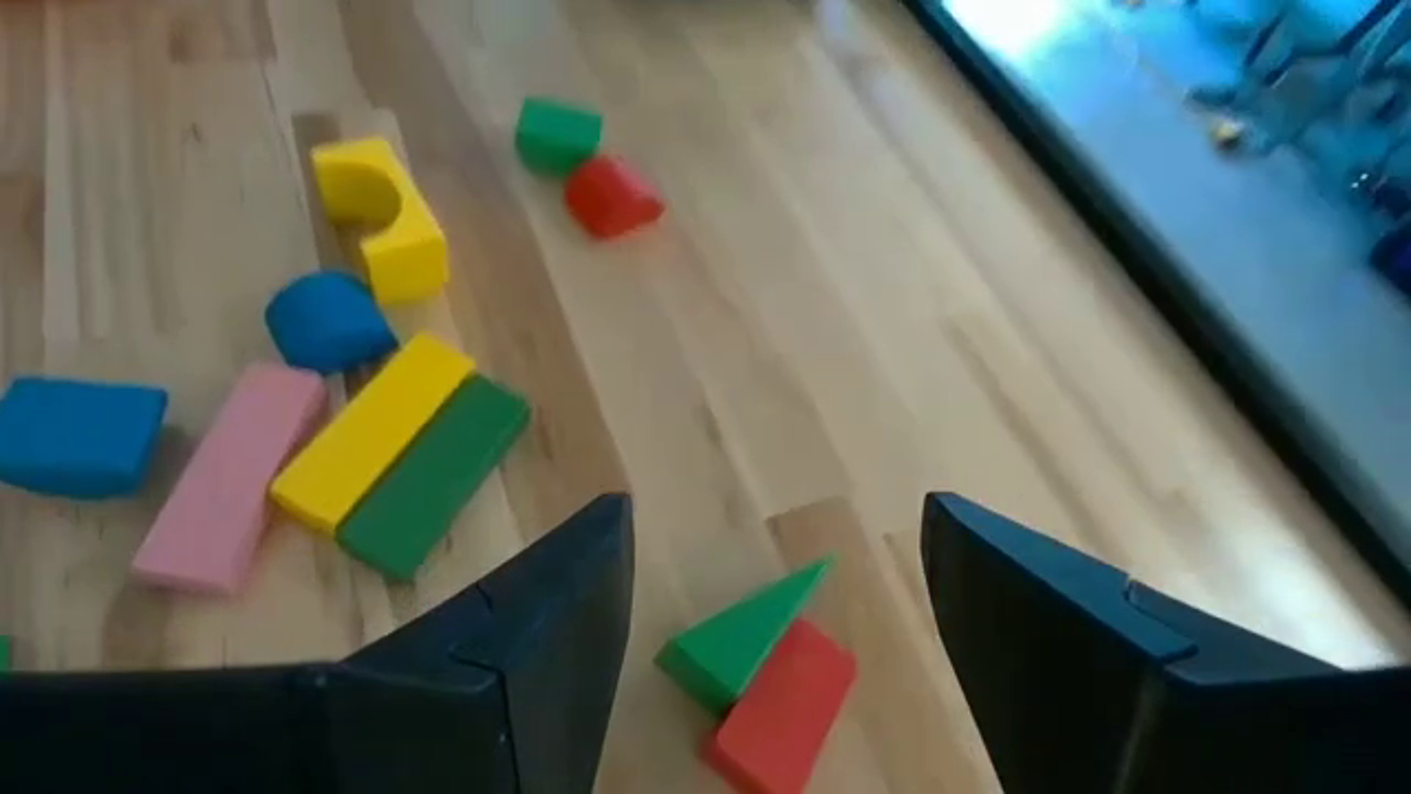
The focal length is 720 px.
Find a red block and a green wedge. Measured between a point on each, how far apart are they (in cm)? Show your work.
Red block: pixel (785, 693), depth ≈ 22.3 cm
Green wedge: pixel (746, 629), depth ≈ 22.0 cm
Difference across the image ≈ 2.4 cm
Depth difference = 22.3 - 22.0 = 0.3 cm
Distance = sqrt(difference across the image^2 + depth difference^2) = sqrt(2.4^2 + 0.3^2) = 2.4 cm
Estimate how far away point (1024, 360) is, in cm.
35.7
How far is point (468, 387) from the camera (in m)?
0.258
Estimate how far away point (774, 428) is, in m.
0.298
